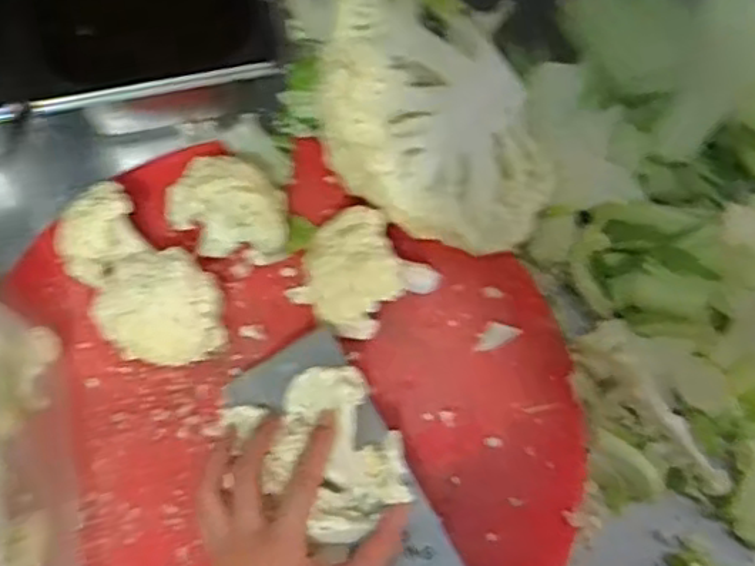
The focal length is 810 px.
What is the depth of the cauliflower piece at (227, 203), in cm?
56.4
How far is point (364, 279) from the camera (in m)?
0.501
